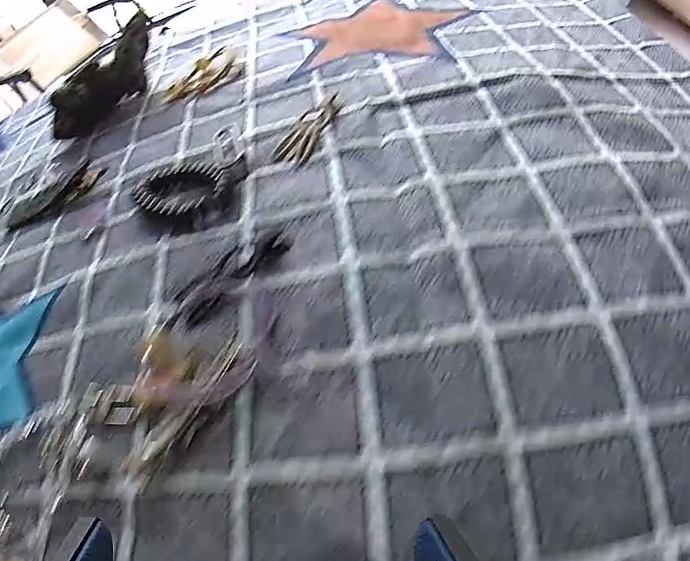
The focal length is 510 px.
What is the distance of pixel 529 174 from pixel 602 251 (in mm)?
49

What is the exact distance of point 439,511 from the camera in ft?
0.430

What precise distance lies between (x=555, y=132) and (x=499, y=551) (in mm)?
188

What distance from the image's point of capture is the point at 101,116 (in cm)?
36.3

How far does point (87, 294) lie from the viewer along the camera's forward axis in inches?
8.88

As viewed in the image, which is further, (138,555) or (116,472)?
(116,472)

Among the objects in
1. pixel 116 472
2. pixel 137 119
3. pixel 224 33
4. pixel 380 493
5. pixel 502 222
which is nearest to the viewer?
pixel 380 493

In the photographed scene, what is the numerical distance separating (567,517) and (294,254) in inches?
5.55

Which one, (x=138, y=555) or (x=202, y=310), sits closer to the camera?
(x=138, y=555)

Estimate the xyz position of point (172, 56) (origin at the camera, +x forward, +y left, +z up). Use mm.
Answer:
(411, 143, 210)

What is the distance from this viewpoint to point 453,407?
0.151 meters

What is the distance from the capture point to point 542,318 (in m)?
0.164

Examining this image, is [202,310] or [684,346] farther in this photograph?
[202,310]

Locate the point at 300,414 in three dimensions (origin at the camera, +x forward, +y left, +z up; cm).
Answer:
(16.0, 1.4, -4.3)

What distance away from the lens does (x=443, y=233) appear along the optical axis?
0.196 m

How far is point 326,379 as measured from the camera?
0.167 meters

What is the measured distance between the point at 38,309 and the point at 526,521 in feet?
0.800

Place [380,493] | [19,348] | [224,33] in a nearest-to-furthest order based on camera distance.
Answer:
[380,493]
[19,348]
[224,33]

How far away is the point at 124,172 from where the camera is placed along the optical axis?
0.961ft

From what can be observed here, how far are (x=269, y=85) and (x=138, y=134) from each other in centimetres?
9.5

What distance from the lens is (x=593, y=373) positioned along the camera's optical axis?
0.484ft

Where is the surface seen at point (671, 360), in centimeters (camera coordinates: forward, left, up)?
(14.4, -11.1, -1.9)

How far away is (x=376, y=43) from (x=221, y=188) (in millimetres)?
167
